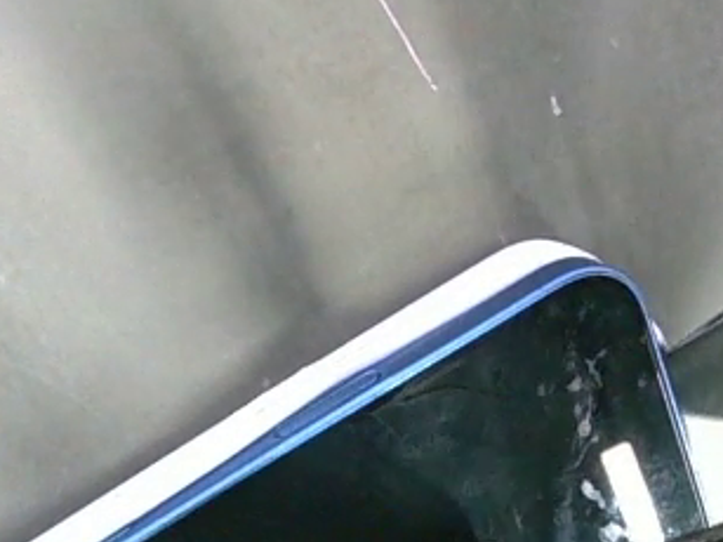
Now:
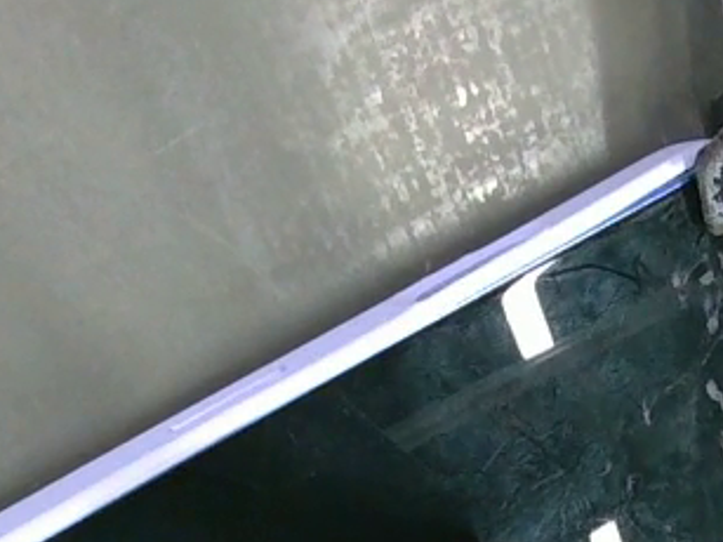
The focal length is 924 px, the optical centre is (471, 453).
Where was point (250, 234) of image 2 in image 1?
[89, 368]
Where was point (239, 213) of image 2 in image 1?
[75, 348]
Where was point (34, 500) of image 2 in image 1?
out of view
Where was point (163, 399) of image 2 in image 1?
[7, 539]
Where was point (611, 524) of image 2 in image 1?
out of view
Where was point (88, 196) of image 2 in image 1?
out of view
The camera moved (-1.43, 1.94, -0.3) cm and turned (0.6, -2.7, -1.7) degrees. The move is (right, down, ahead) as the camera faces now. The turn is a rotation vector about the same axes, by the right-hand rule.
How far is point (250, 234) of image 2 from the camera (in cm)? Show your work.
Match in image 1: (89, 368)
Lens distortion: small
With the camera's turn undone = (89, 368) rotated by (-0.6, 2.7, 1.7) degrees = (142, 369)
Shift in y = 369 - 234 = 135 px
Pixels from centre = 369 - 453 = -84 px
Depth = (focal length * move down - pixels from centre * move ahead) / shift = (924 * 1.94 - (-84) * (-0.3)) / 135 = (1792.56 - 25.2) / 135 = 1767.36 / 135 = 13.1 cm
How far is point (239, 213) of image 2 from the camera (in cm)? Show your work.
Match in image 1: (75, 348)
Lens distortion: small
With the camera's turn undone = (75, 348) rotated by (-0.6, 2.7, 1.7) degrees = (129, 349)
Shift in y = 349 - 213 = 136 px
Pixels from centre = 349 - 453 = -104 px
Depth = (focal length * move down - pixels from centre * move ahead) / shift = (924 * 1.94 - (-104) * (-0.3)) / 136 = (1792.56 - 31.2) / 136 = 1761.36 / 136 = 13.0 cm
